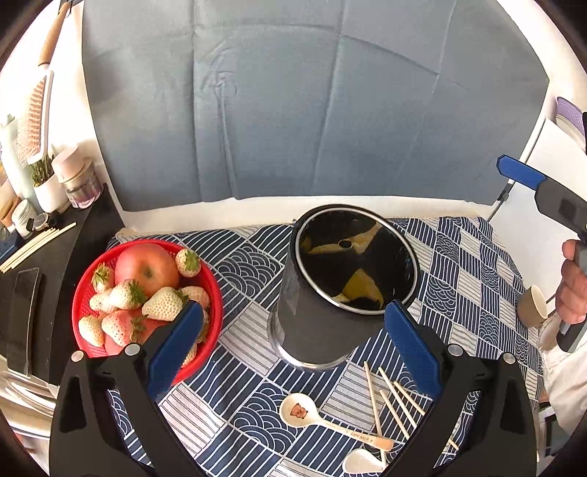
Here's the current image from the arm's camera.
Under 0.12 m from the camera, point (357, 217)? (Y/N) N
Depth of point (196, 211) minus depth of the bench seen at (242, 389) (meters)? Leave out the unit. 0.185
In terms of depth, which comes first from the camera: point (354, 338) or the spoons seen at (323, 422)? point (354, 338)
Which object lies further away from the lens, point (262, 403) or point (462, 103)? point (462, 103)
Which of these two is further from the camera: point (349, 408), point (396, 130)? point (396, 130)
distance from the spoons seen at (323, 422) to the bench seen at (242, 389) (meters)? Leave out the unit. 0.098
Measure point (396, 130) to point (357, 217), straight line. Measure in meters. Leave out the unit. 0.270
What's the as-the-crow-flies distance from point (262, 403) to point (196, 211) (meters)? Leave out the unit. 0.339
